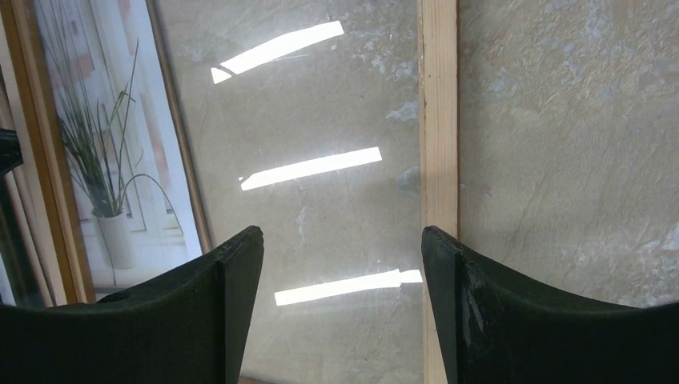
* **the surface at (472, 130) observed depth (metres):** 0.174
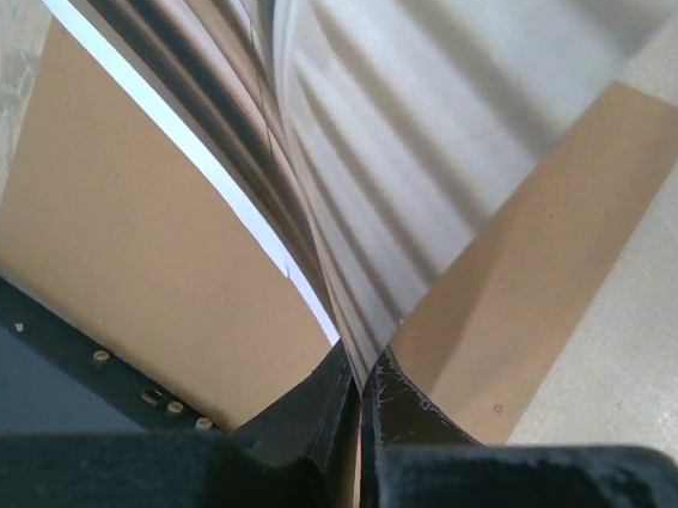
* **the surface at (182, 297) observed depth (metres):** 0.363
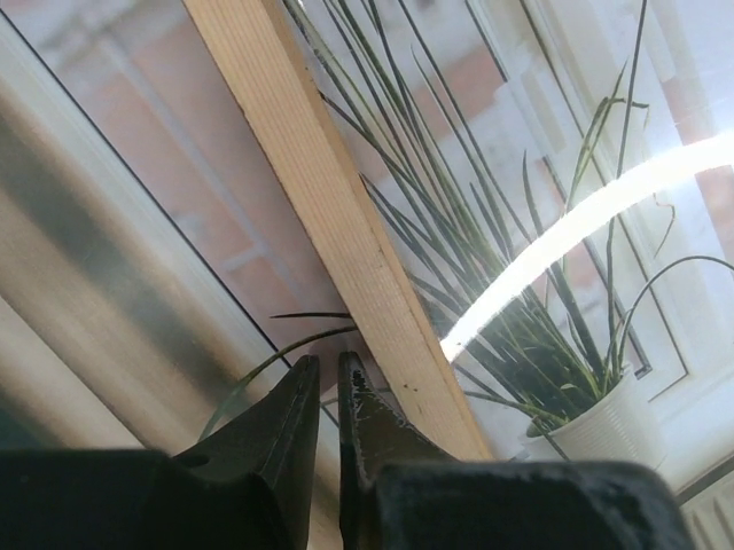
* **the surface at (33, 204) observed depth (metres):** 0.125
